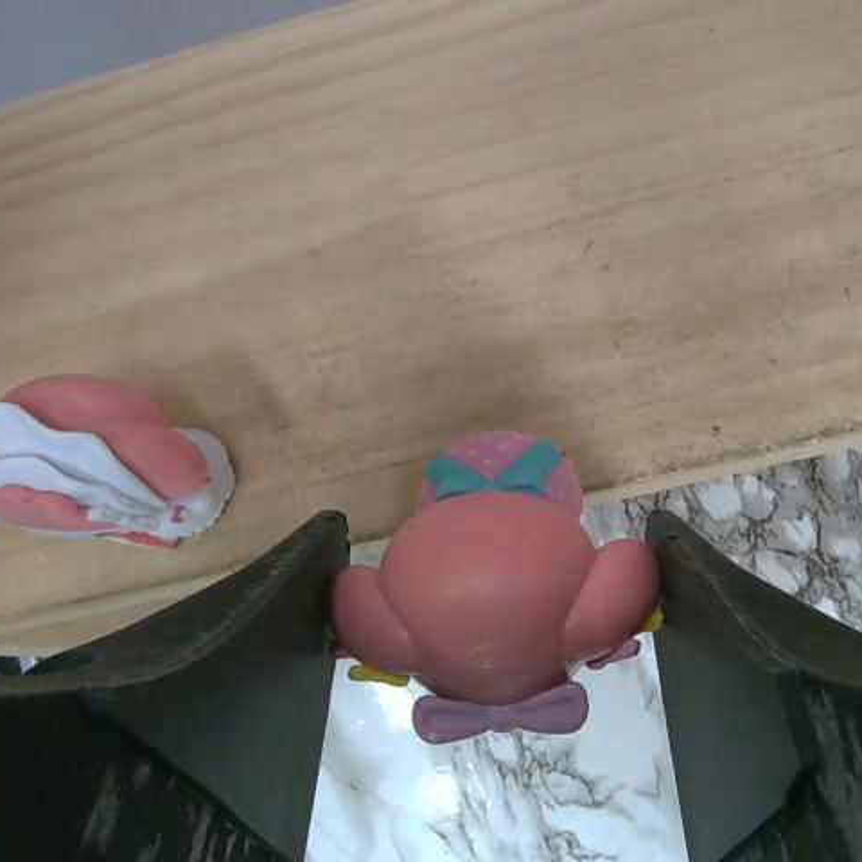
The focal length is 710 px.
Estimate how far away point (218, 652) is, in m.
0.08
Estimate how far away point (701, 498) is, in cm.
39.0
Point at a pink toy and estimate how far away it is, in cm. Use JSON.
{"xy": [78, 453], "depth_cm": 14.5}
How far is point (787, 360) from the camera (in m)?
0.18
